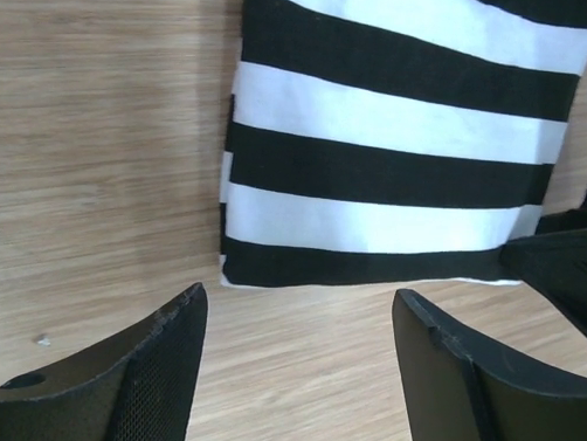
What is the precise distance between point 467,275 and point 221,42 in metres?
0.138

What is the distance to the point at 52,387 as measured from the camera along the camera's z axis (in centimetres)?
7.1

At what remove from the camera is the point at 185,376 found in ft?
0.400

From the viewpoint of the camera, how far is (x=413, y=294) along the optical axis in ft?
0.448

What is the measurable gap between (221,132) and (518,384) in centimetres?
13.0

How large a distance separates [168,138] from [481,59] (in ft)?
0.393

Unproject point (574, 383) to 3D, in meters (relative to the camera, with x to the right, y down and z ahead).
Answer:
(0.045, 0.026, 0.070)

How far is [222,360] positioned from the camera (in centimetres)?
18.7

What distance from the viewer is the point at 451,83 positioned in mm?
171

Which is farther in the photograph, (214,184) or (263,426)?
(263,426)

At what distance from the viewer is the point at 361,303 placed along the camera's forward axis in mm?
205

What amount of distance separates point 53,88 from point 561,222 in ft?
0.719

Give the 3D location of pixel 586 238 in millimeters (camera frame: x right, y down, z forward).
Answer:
(116, 7, 175)

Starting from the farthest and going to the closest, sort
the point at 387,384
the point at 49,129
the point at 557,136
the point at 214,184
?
the point at 387,384
the point at 557,136
the point at 214,184
the point at 49,129

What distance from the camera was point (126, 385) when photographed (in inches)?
3.25

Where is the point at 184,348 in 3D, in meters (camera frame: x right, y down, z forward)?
(-0.029, 0.034, 0.121)

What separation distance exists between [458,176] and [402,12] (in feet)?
0.212

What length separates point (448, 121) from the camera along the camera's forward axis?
175 mm

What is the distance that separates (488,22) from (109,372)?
173 mm

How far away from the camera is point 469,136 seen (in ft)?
0.587

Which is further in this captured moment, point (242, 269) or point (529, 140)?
point (529, 140)

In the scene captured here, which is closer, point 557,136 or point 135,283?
point 135,283

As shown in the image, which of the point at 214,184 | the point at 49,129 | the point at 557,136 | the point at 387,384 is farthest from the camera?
the point at 387,384
